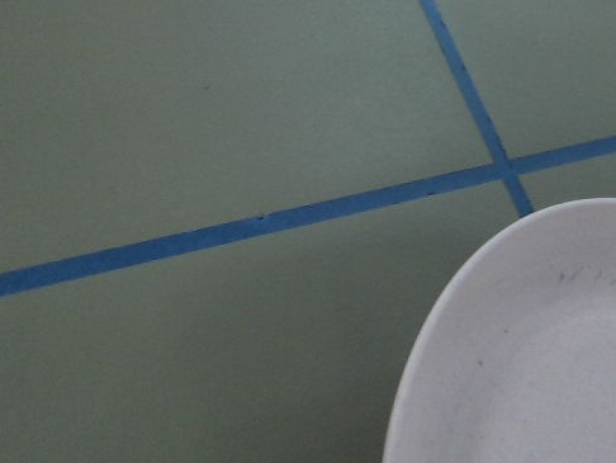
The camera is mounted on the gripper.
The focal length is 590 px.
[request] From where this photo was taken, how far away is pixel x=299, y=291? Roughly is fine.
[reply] approx. 27 centimeters
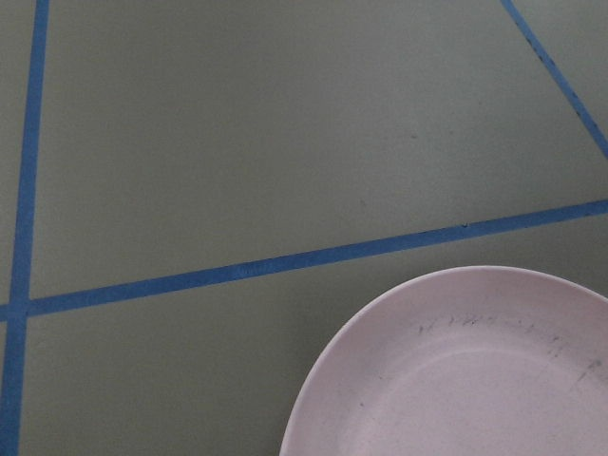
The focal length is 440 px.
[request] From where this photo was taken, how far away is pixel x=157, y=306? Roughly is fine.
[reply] approx. 25 centimeters
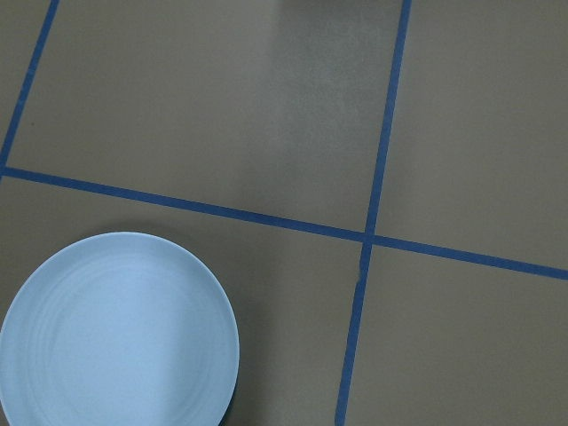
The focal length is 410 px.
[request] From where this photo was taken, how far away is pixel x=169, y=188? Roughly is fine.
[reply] approx. 44 centimeters
